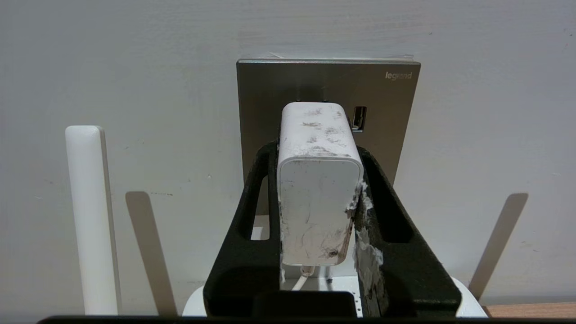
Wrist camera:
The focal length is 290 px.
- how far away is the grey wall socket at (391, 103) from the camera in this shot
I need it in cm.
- About 13.5cm.
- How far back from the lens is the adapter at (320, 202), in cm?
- Somewhere near 9.1cm.
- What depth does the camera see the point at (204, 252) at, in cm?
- I'd estimate 19.7cm.
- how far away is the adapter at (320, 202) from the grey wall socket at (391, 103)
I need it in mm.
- 71mm or so.
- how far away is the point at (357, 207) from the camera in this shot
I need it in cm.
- Close to 9.4cm.
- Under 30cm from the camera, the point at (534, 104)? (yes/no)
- Yes
